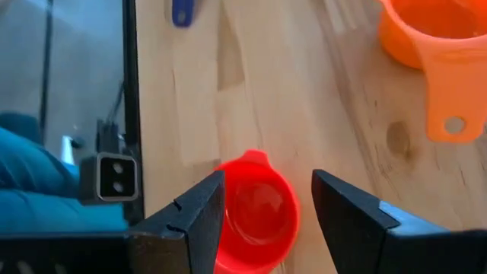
Q: Horizontal and vertical move so the jaws point at the orange cup near (444, 21) in cm? Leave out the unit. Count right and down as positive.
A: 15.1, -7.6
Q: Estimate the straight-line distance from the gripper tips to the red measuring cup near (261, 220). [cm] Leave out the unit.
A: 10.9
